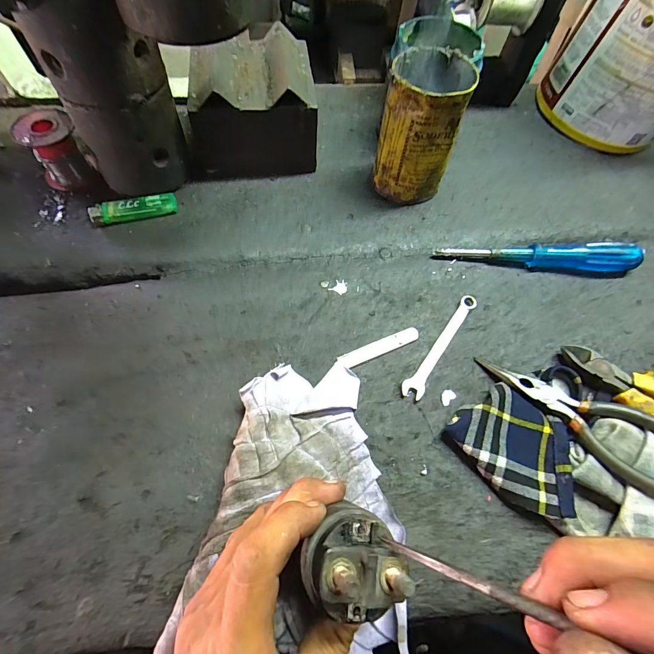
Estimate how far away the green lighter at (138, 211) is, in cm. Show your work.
Opposite edges: (88, 216), (177, 202)
Actual size across the line of sight: about 8.8 cm
Size in pixels = sqrt((177 - 88)^2 + (216 - 202)^2) = 90 px
Focal length: about 360 px
Depth = focal length * actual size / size in pixels = 360 * 8.8 / 90 = 35.2 cm
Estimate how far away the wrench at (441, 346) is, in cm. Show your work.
Opposite edges: (468, 295), (407, 396)
Actual size across the line of sight: about 10.1 cm
Size in pixels = sqrt((468 - 407)^2 + (396 - 295)^2) = 118 px
Depth = focal length * actual size / size in pixels = 360 * 10.1 / 118 = 30.8 cm
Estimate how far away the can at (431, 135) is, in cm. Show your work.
Opposite edges: (448, 47), (389, 202)
Actual size across the line of sight: about 16.0 cm
Size in pixels = sqrt((448 - 389)^2 + (202 - 47)^2) = 166 px
Depth = focal length * actual size / size in pixels = 360 * 16.0 / 166 = 34.7 cm
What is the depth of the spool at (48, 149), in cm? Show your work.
Opposite edges: (35, 109), (66, 191)
Actual size across the line of sight: about 8.7 cm
Size in pixels = sqrt((66 - 35)^2 + (191 - 109)^2) = 88 px
Depth = focal length * actual size / size in pixels = 360 * 8.7 / 88 = 35.6 cm
